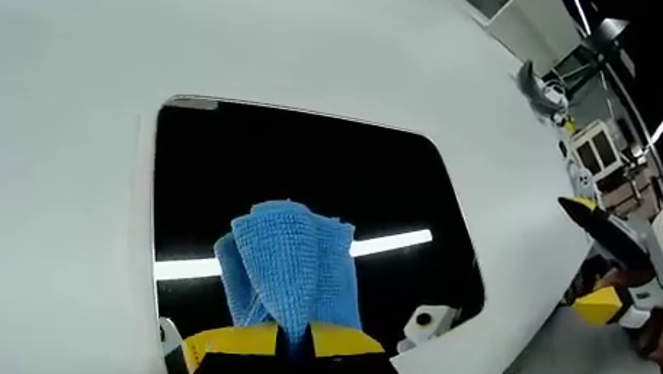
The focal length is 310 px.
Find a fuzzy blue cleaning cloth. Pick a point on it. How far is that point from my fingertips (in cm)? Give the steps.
Where the fingertips would meet: at (282, 315), depth: about 12.4 cm
Fuzzy blue cleaning cloth: at (284, 256), depth: about 12.8 cm
Forward = object depth - fingertip depth = 12.8 - 12.4 = 0.4 cm
Right of the fingertips: about 0.1 cm
Down from the fingertips: about -2.5 cm
Total distance = sqrt(forward^2 + right^2 + down^2) = sqrt(0.4^2 + 0.1^2 + (-2.5)^2) = 2.5 cm
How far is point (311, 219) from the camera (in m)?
0.14
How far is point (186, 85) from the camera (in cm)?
17.6
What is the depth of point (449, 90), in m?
0.35
